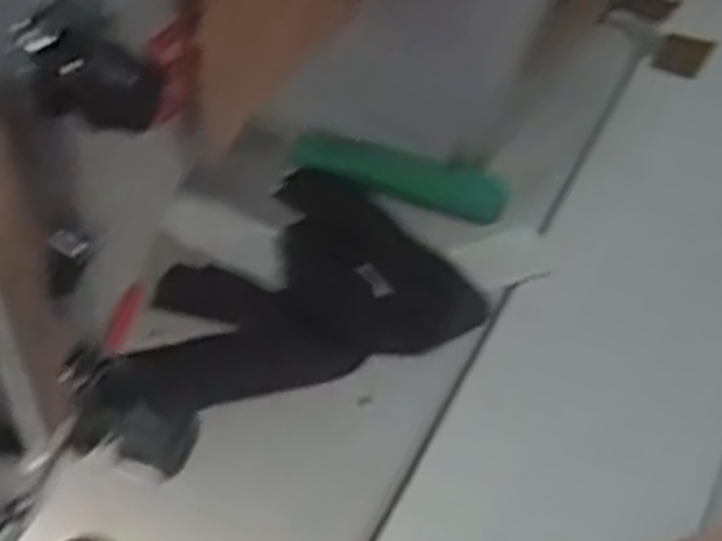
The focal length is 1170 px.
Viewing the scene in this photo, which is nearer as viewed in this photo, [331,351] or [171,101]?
[171,101]

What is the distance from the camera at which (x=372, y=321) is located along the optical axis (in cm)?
42.7

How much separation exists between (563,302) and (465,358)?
0.175 feet

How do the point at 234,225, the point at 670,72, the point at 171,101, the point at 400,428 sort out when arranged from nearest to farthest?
the point at 171,101
the point at 400,428
the point at 234,225
the point at 670,72

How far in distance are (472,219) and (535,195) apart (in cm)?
2.8

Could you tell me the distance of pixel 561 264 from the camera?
1.509 feet

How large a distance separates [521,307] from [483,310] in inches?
0.64

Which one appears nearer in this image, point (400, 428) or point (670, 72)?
point (400, 428)

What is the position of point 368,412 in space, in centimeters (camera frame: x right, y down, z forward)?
(0.2, 4.9, 40.1)

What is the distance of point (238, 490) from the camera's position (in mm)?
375

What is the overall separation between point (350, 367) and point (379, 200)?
8.5 cm

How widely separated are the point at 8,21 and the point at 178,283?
250 millimetres

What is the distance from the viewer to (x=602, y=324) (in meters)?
0.461

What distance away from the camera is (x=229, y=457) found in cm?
38.3

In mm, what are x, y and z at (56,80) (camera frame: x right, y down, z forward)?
(-50, -31, 190)

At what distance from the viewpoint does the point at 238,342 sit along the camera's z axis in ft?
1.373

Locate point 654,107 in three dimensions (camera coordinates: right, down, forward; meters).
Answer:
(0.132, -0.073, 0.531)

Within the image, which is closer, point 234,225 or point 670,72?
point 234,225

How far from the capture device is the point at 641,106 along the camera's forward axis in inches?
20.80

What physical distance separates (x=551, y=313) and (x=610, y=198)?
76mm

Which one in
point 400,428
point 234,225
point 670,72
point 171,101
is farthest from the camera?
point 670,72

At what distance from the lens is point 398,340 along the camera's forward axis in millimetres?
422

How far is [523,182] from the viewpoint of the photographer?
0.473 meters
